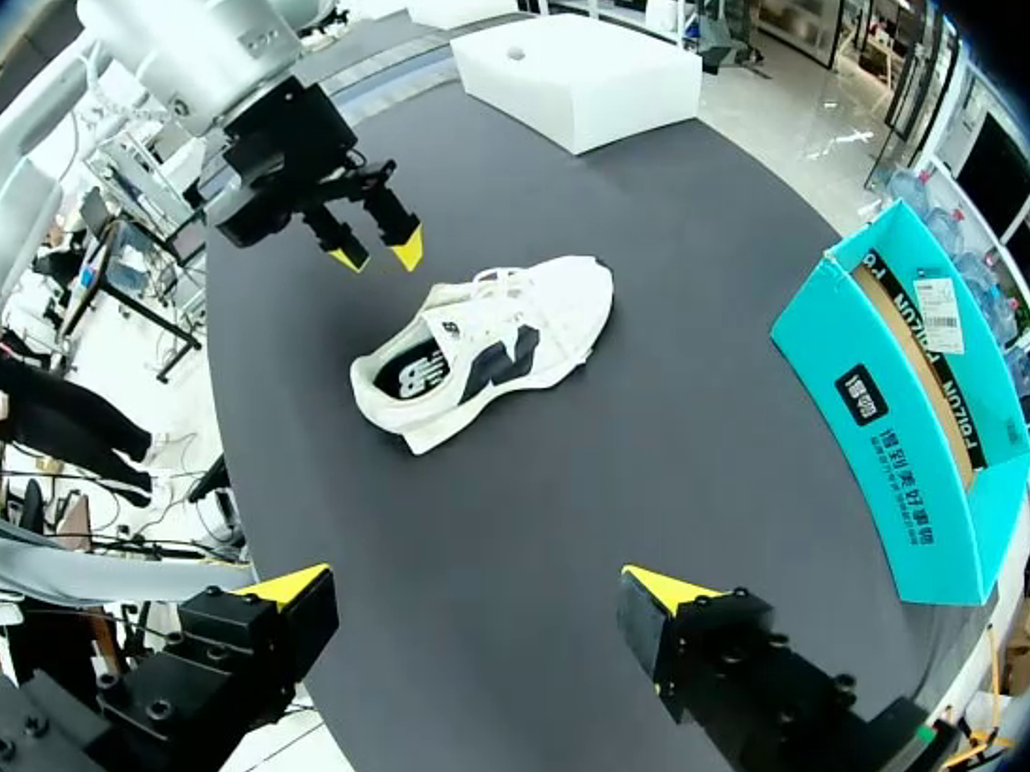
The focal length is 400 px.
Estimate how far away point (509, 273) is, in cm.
35.4
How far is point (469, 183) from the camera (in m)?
0.522
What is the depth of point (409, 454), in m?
0.420
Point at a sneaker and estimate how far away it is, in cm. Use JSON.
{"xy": [486, 339], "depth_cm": 33.9}
